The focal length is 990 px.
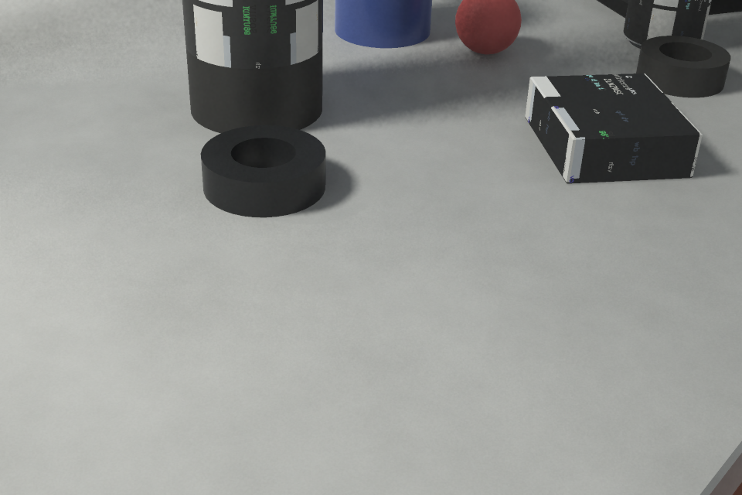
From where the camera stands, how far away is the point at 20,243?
17.69 inches

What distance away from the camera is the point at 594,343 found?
0.400 m

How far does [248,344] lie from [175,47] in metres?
0.318

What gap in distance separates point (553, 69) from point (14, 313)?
37.8 cm

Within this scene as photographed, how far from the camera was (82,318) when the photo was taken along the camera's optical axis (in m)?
0.404

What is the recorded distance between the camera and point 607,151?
1.651ft

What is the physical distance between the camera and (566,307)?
42.0 cm

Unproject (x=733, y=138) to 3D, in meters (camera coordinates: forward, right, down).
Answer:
(0.561, 0.204, -0.061)

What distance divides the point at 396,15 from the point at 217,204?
0.233 metres

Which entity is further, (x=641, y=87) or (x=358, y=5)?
(x=358, y=5)

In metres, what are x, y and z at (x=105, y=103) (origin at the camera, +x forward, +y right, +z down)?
(0.576, -0.154, -0.084)

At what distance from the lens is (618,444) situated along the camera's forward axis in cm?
35.2

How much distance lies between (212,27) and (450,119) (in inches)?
5.73

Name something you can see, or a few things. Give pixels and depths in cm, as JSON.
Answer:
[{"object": "box", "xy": [611, 128], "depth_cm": 50.7}]

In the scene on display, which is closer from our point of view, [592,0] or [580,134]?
[580,134]

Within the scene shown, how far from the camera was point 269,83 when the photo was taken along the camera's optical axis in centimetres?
52.9

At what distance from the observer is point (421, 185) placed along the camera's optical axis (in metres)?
0.505

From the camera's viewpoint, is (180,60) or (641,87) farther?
(180,60)
